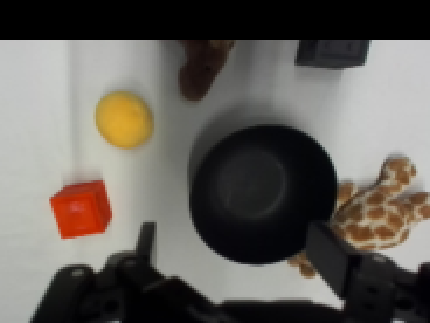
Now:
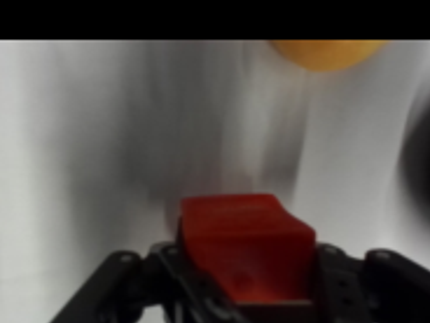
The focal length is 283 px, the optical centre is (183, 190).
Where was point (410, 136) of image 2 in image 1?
[192, 175]
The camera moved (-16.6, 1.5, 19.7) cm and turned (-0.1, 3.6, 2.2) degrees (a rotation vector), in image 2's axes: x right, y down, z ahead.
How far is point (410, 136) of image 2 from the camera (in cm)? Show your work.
Match in image 1: (192, 175)
Lens distortion: small
With the camera's turn undone = (192, 175) rotated by (0.1, -3.6, -2.2) degrees = (174, 175)
Shift in x = 174 - 410 = -236 px
Pixels from centre = 174 - 183 = -9 px
Depth = (focal length * move right - pixels from centre * move ahead) / shift = (283 * (-16.6) - (-9) * 19.7) / (-236) = (-4697.8 - (-177.3)) / (-236) = -4520.5 / (-236) = 19.2 cm
